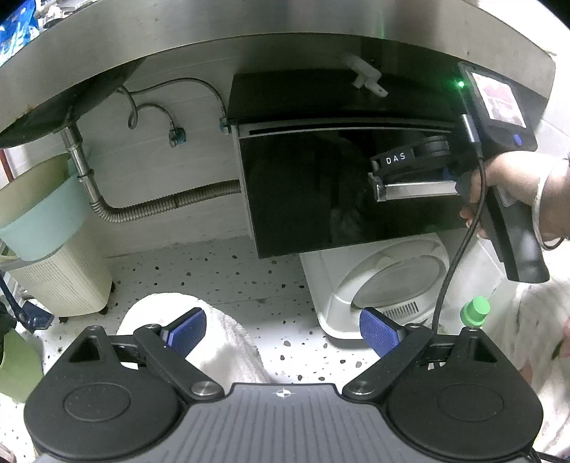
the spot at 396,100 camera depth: 36 cm
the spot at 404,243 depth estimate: 48 cm
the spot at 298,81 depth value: 45 cm
